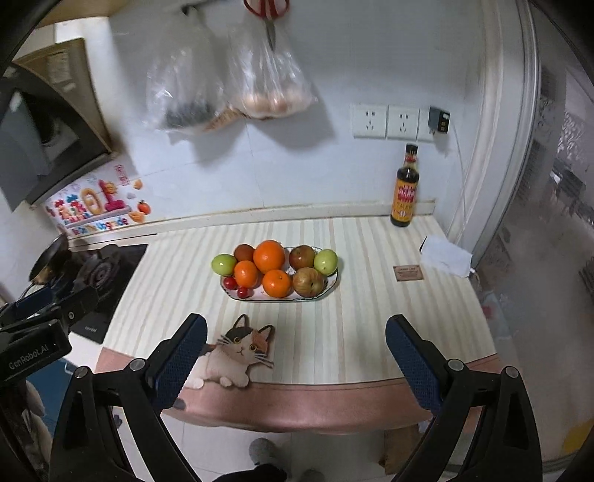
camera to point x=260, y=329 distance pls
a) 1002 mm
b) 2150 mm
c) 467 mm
c
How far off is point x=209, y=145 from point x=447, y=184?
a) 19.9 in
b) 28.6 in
b
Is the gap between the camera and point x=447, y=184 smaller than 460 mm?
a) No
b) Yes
a
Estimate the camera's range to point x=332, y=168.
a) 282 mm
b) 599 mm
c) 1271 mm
b
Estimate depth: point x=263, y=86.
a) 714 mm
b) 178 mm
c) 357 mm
c
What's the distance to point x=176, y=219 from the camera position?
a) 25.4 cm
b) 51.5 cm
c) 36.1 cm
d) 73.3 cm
d
